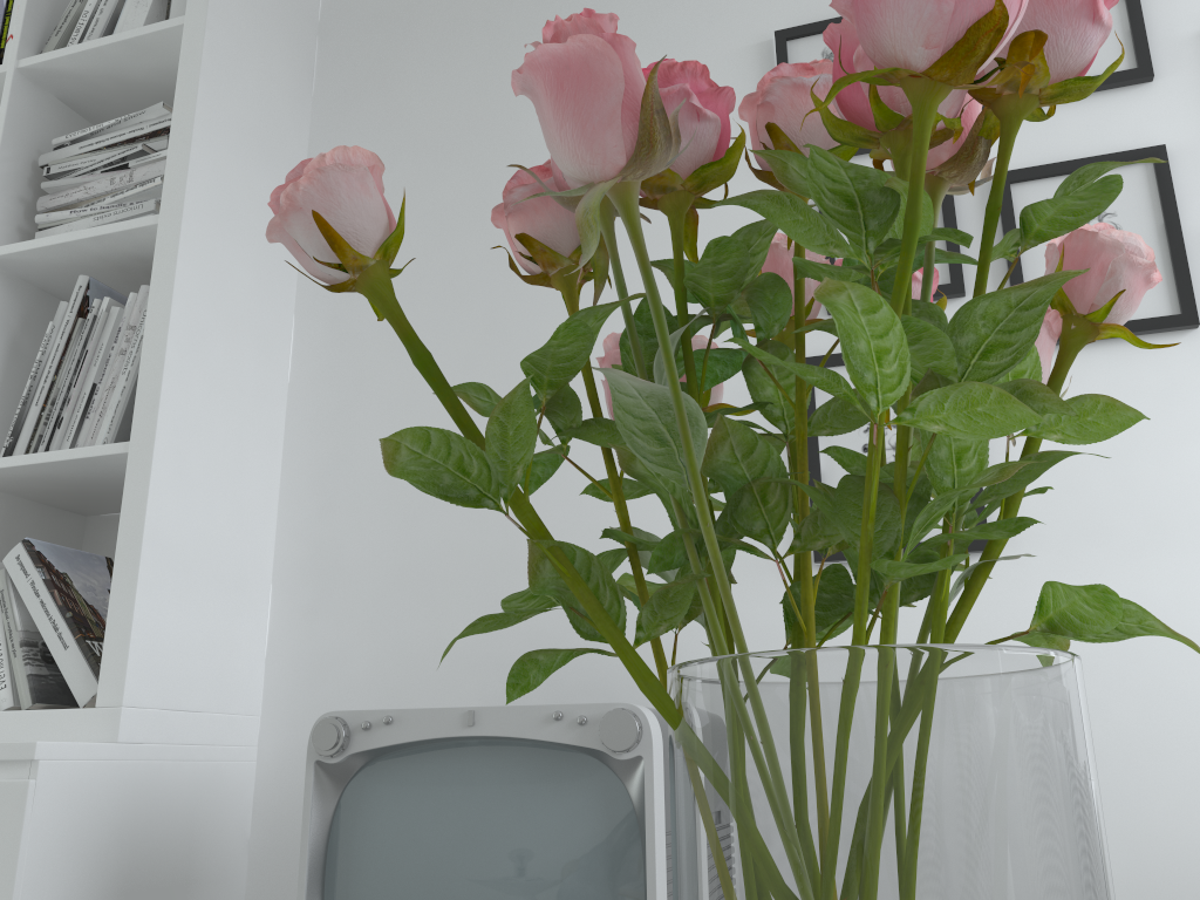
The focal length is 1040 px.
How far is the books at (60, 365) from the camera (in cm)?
176.3
